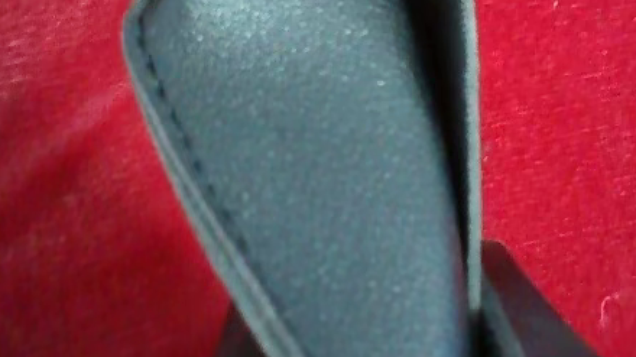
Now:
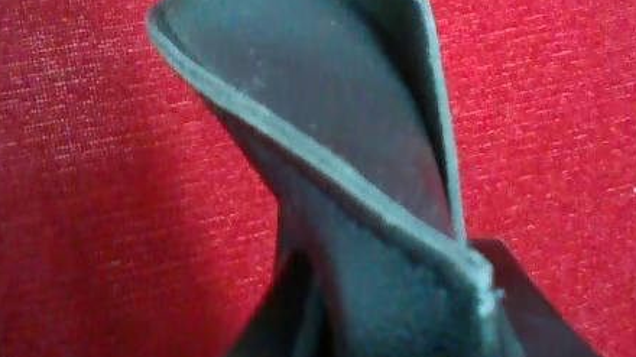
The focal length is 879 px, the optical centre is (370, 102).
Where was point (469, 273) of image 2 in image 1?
moved
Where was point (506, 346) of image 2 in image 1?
on the gripper
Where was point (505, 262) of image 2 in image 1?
on the gripper
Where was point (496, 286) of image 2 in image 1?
on the gripper
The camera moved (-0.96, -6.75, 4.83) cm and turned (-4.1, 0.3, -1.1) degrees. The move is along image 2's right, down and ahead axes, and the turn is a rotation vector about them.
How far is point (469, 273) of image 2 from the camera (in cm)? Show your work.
Match in image 1: it moved, so can't triangulate
Estimated depth ≈ 8.5 cm
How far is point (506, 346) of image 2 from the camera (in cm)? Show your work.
Match in image 1: it moves with the camera, so can't triangulate
Estimated depth ≈ 8.7 cm
